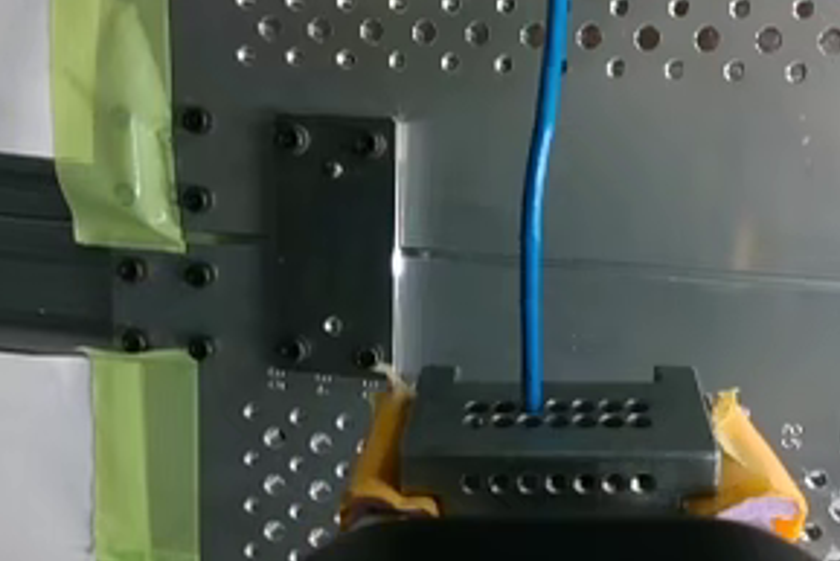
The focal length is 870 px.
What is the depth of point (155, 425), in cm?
36.6
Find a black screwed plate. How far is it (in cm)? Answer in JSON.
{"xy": [332, 239], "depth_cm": 33.1}
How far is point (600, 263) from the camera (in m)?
0.316
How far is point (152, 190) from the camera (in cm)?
34.4
